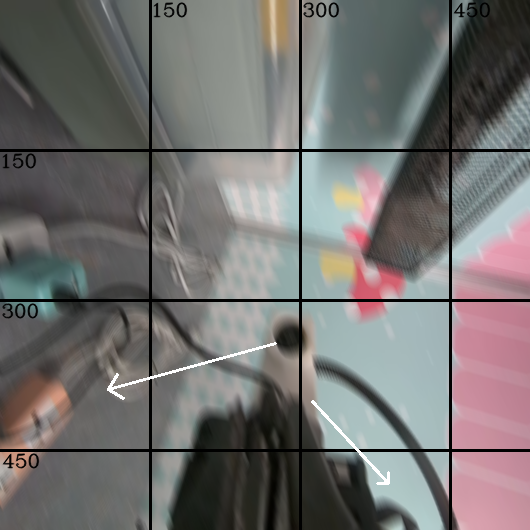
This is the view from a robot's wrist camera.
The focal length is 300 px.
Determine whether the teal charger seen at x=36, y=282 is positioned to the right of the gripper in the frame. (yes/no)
no

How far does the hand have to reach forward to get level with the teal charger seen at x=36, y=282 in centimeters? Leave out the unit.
11

